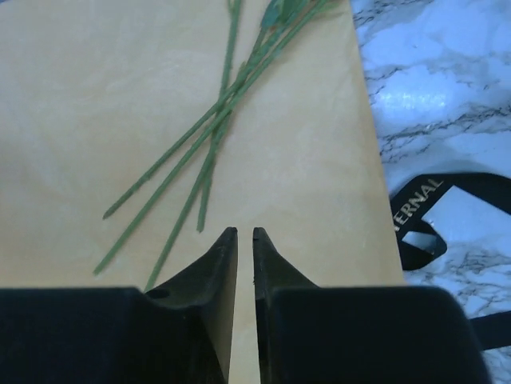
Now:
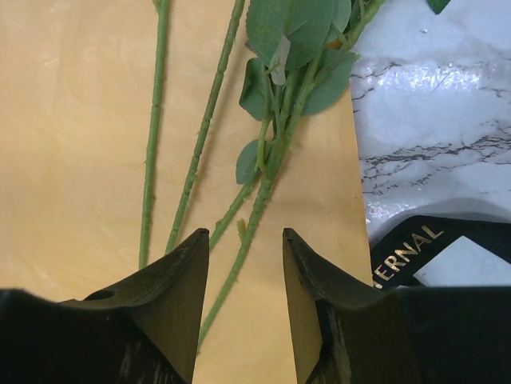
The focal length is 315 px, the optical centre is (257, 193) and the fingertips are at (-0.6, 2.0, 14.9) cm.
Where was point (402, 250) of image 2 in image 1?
[413, 198]
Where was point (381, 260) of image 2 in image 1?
[398, 208]
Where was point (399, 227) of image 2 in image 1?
[410, 183]
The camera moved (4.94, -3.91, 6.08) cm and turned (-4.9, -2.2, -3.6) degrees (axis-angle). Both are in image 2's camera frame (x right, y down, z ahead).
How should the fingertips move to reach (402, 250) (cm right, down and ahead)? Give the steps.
In image 1: (413, 198)
Lens distortion: small
Without the rotation = (413, 198) rotated by (4.9, 2.2, 3.6) degrees = (429, 181)
Disparity in y = 181 − 250 = -69 px
Pixels from centre = 181 − 193 = -12 px
Depth = (focal length × move down − pixels from centre × move ahead) / disparity = (315 × (-3.91) − (-12) × 6.08) / (-69) = (-1231.65 − (-72.96)) / (-69) = -1158.69 / (-69) = 16.8 cm
Right of the camera = (x − centre x) × depth / focal length = (402 − 257) × 16.8 / 315 = 7.7 cm
Down from the camera = (y − centre y) × depth / focal length = (250 − 193) × 16.8 / 315 = 3.0 cm
Offset = (right, down, depth) − fingertips = (7.7, 3.0, 16.8) − (-0.6, 2.0, 14.9) = (8.3, 1.0, 1.9) cm
Between the fingers? no
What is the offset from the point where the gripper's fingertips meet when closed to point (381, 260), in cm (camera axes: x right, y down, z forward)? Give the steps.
In image 1: (398, 208)
Lens distortion: small
Without the rotation = (398, 208) rotated by (4.9, 2.2, 3.6) degrees = (412, 190)
Disparity in y = 190 − 260 = -70 px
Pixels from centre = 190 − 193 = -3 px
Depth = (focal length × move down − pixels from centre × move ahead) / disparity = (315 × (-3.91) − (-3) × 6.08) / (-70) = (-1231.65 − (-18.24)) / (-70) = -1213.41 / (-70) = 17.3 cm
Right of the camera = (x − centre x) × depth / focal length = (381 − 257) × 17.3 / 315 = 6.8 cm
Down from the camera = (y − centre y) × depth / focal length = (260 − 193) × 17.3 / 315 = 3.7 cm
Offset = (right, down, depth) − fingertips = (6.8, 3.7, 17.3) − (-0.6, 2.0, 14.9) = (7.4, 1.7, 2.4) cm
Between the fingers? no
